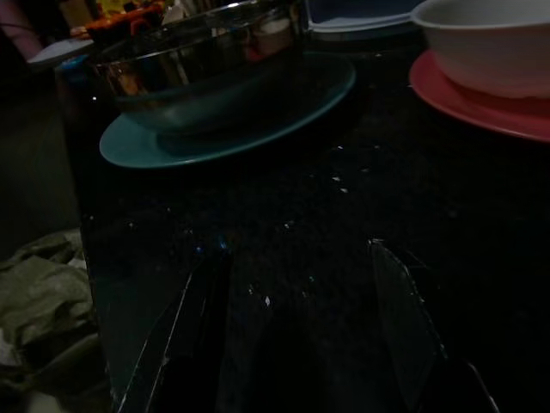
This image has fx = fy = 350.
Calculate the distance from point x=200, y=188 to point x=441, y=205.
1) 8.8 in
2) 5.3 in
2) 5.3 in
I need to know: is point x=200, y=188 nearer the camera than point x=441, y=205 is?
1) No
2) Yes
1) No
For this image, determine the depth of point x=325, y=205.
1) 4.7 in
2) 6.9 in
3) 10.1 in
2) 6.9 in
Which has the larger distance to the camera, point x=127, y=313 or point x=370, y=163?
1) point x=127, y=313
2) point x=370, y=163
2) point x=370, y=163
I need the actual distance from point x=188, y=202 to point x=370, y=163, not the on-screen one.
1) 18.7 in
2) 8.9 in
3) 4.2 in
3) 4.2 in
